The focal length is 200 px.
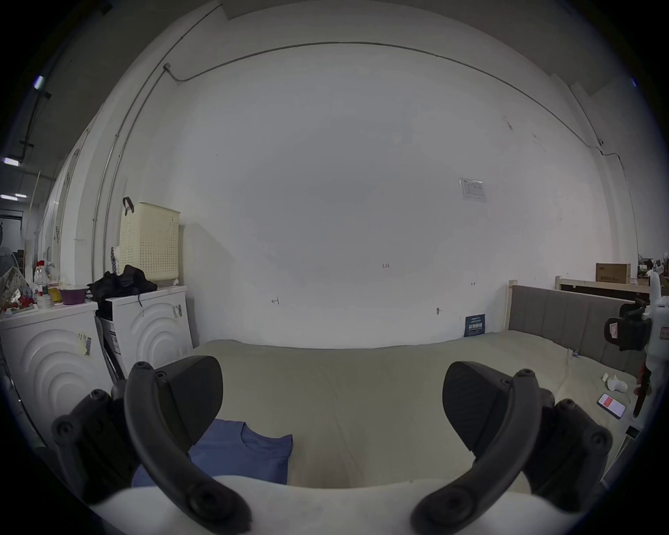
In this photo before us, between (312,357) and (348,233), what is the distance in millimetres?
706

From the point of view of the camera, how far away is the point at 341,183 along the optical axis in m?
1.105

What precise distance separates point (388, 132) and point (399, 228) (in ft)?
2.198

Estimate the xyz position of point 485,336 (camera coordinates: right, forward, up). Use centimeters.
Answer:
(99.9, 100.9, -45.3)

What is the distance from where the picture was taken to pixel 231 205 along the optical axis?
3.691 ft

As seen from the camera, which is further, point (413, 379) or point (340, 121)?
point (340, 121)

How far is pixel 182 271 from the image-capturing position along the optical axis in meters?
1.150

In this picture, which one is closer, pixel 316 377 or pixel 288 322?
pixel 316 377

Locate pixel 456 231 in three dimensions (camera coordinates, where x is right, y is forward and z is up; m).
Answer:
(0.773, 1.095, 0.235)

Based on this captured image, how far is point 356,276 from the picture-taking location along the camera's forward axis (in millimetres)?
1114

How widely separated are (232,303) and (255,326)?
207 mm

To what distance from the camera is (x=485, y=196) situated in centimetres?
108.1

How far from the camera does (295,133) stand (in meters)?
1.101

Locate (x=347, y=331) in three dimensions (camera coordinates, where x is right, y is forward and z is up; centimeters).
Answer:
(7.3, 111.7, -36.7)

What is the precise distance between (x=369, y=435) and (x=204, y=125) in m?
2.129

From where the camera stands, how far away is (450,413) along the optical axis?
6.6 centimetres

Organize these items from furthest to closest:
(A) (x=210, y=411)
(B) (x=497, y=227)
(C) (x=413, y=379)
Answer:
1. (B) (x=497, y=227)
2. (C) (x=413, y=379)
3. (A) (x=210, y=411)

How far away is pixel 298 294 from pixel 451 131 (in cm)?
159.2

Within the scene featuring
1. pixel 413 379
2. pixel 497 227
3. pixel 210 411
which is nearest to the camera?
pixel 210 411

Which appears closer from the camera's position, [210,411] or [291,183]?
[210,411]

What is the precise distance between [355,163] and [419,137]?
52.5 centimetres

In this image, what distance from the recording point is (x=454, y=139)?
3.530ft

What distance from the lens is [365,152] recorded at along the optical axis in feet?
3.597
